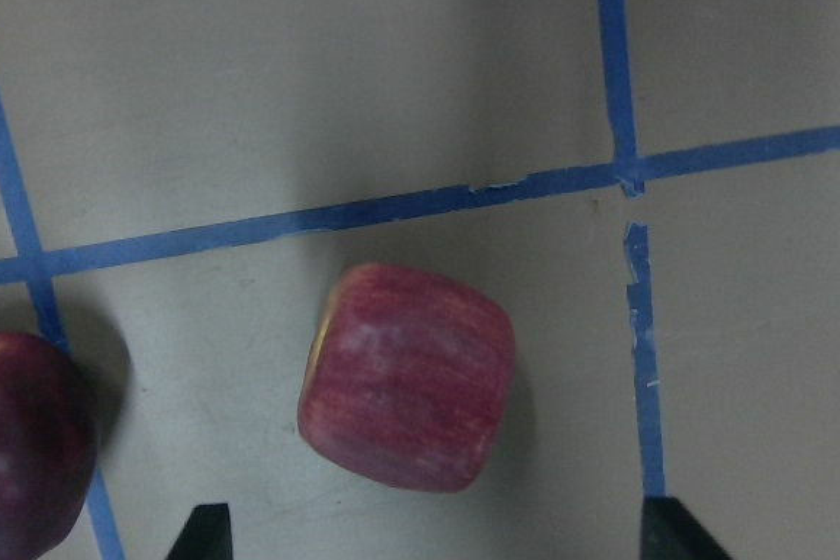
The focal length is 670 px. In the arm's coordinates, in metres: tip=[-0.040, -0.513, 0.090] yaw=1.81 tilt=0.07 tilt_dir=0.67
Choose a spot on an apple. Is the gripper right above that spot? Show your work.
Apple: pixel (3, 424)
Where the gripper would land: (414, 423)
Error right in the image ~ -0.136 m
Error up in the image ~ -0.002 m
Image right, in the arm's axes = (cos(yaw), sin(yaw)) = (cos(1.81), sin(1.81)) = (-0.237, 0.972)
Image up, in the arm's axes = (-sin(yaw), cos(yaw)) = (-0.972, -0.237)
Move = error right * image right + error up * image up = -0.136 * (-0.237, 0.972) + (-0.002) * (-0.972, -0.237) = (0.034, -0.132) m
New position = tip + move = (-0.040, -0.513) + (0.034, -0.132) = (-0.006, -0.645) m
Distance to move = sqrt(0.034**2 + (-0.132)**2) = 0.136 m
Lined up (within 0.02 m)? 0.136 >= 0.02, so no
